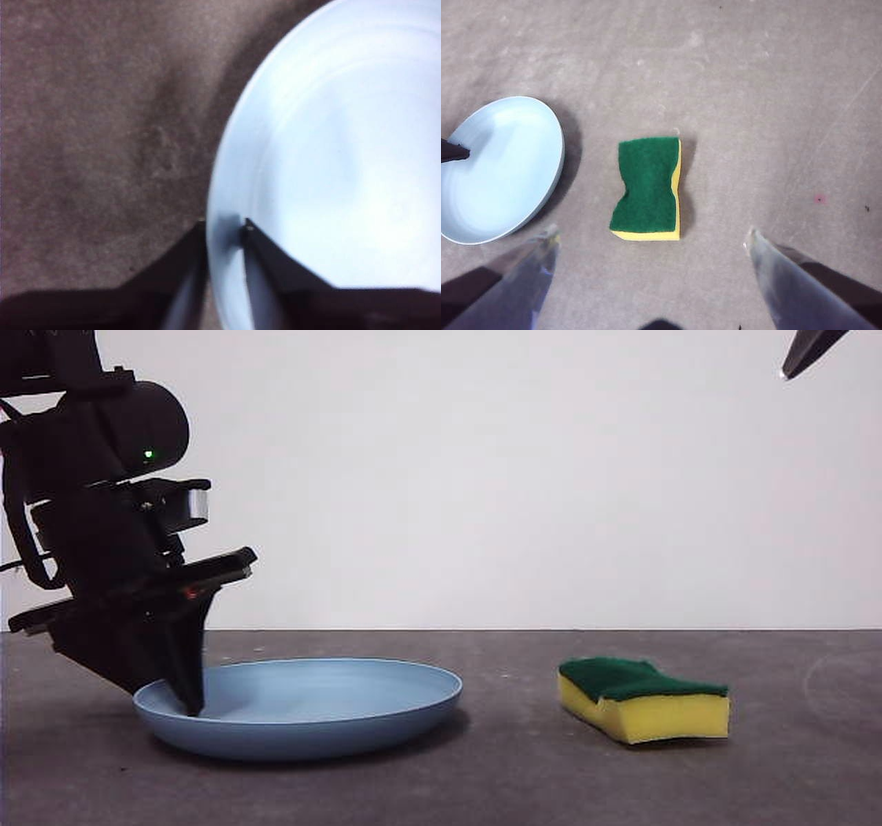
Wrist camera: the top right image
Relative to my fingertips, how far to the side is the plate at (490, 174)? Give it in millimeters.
left by 215 millimeters

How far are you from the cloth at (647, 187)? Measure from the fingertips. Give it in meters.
about 0.184 meters

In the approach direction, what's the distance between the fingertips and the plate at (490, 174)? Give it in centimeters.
about 28.6 centimeters

